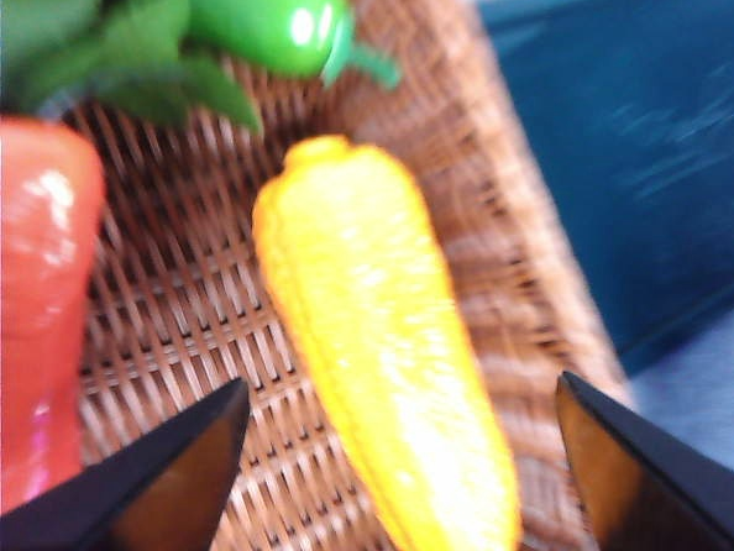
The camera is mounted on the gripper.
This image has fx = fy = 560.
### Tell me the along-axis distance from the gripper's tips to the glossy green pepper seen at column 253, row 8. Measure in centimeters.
about 6.1 cm

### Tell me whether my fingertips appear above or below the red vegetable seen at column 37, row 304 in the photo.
below

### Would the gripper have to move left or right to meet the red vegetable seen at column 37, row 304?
left

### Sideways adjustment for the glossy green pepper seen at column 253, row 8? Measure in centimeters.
left: 4.2 cm

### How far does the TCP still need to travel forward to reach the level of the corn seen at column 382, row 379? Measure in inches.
about 0.8 in

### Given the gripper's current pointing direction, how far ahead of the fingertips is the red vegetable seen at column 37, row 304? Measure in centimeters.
about 1.1 cm

